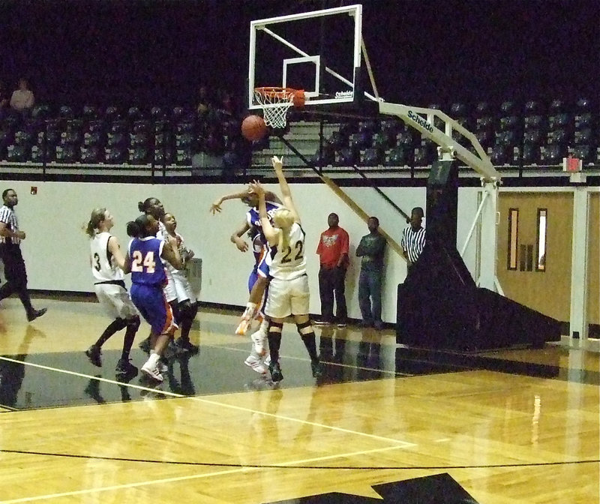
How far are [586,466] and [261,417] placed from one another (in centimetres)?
270

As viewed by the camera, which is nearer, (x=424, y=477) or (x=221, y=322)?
(x=424, y=477)

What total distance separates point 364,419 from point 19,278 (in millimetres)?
8557

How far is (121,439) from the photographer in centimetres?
710

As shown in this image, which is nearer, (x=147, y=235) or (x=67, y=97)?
(x=147, y=235)

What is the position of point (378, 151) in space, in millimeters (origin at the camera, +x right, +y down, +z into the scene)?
(1478, -1903, 18328)

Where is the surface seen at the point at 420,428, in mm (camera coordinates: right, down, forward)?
(967, 1419, 7805)

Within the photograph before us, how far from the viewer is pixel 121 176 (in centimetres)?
1991

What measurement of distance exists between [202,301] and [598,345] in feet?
26.2

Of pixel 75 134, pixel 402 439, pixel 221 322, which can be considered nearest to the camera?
pixel 402 439

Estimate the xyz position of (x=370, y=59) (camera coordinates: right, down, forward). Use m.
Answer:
(1.52, -4.13, 20.86)

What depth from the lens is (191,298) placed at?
38.9 ft

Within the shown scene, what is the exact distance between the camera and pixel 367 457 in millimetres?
6738

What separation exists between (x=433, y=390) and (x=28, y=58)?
56.0 ft

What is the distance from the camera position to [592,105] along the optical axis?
17594 mm

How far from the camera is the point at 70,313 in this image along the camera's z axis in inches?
652

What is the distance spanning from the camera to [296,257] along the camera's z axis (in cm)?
966

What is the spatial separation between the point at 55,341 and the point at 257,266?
3303mm

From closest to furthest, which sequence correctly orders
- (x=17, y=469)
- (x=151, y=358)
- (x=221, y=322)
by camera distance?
(x=17, y=469) < (x=151, y=358) < (x=221, y=322)

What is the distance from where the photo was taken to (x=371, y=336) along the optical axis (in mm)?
14523

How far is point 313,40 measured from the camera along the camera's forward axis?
1547 cm

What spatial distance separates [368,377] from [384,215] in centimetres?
623

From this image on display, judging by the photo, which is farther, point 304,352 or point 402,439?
point 304,352
